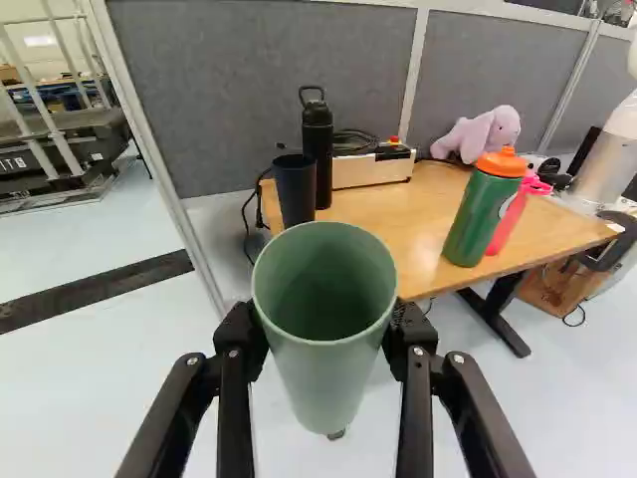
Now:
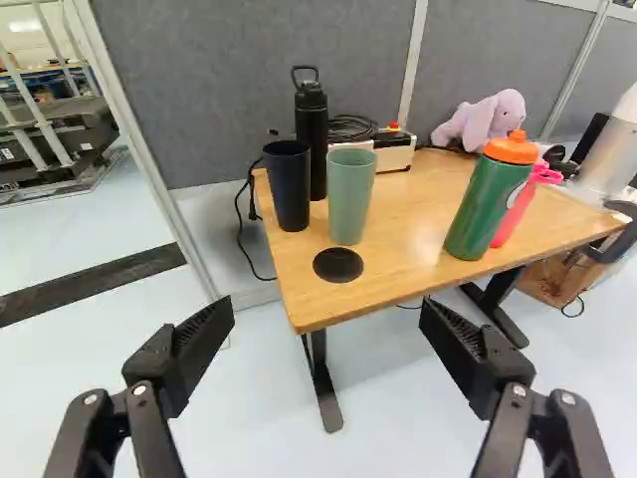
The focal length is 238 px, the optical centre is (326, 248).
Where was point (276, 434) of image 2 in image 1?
[278, 440]
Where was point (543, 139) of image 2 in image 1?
[540, 152]
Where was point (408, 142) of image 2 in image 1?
[408, 155]
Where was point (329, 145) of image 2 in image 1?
[333, 158]
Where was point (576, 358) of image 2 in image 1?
[578, 366]
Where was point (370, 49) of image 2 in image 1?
[372, 69]
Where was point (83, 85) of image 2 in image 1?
[94, 97]
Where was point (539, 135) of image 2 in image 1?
[537, 148]
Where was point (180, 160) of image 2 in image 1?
[192, 171]
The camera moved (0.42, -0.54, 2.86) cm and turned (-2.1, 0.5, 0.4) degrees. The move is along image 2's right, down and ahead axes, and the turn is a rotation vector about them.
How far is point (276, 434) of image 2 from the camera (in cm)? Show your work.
Match in image 1: (278, 440)
Lens distortion: small
Corrected for the turn = (278, 440) rotated by (2.1, -0.5, -0.4) degrees = (278, 427)
Disparity in y = 427 - 434 = -7 px, too small to triangulate
Estimated depth ≈ 79.7 cm
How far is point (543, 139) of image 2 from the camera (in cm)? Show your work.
Match in image 1: (540, 152)
Lens distortion: small
Corrected for the turn = (540, 152) rotated by (2.1, -0.5, -0.4) degrees = (539, 141)
Disparity in x = 539 - 543 = -4 px, too small to triangulate
Estimated depth ≈ 117.3 cm
